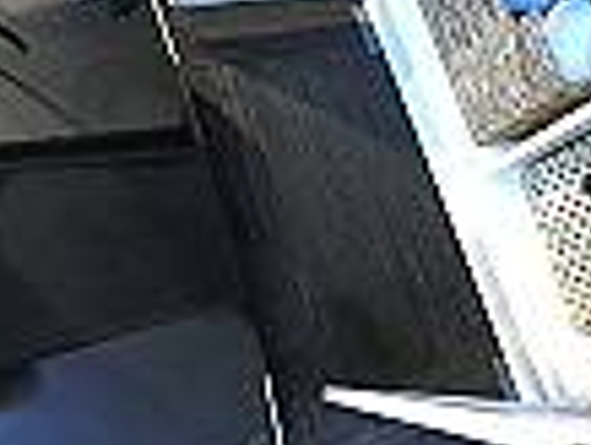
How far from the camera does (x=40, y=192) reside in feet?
1.53

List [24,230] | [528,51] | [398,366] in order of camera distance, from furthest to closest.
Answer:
[398,366]
[528,51]
[24,230]

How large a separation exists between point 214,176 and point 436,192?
15.83 inches

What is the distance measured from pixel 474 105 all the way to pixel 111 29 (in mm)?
554

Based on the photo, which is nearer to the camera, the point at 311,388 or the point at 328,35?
the point at 311,388

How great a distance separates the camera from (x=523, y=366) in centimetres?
76.7

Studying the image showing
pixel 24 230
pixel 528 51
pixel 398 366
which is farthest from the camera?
pixel 398 366

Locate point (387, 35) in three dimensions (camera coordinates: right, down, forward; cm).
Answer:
(17.6, -35.4, 89.3)

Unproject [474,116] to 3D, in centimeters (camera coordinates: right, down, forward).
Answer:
(30.1, -17.7, 77.5)

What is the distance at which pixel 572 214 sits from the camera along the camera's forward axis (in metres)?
0.71

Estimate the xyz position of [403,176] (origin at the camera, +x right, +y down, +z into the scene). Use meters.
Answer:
(0.200, -0.084, 0.856)

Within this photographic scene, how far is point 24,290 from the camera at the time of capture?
43.8cm

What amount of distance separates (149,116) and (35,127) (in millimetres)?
101

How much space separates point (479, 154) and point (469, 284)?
23.5 centimetres

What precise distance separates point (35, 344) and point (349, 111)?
62.5cm

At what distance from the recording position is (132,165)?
51.6cm

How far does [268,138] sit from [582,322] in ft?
1.98

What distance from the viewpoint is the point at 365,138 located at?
857 mm

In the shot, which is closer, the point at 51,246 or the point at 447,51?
the point at 51,246

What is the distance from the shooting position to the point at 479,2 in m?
0.70

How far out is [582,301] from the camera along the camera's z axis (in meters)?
0.72

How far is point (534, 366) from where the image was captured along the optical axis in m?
0.75

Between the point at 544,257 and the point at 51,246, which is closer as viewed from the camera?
the point at 51,246
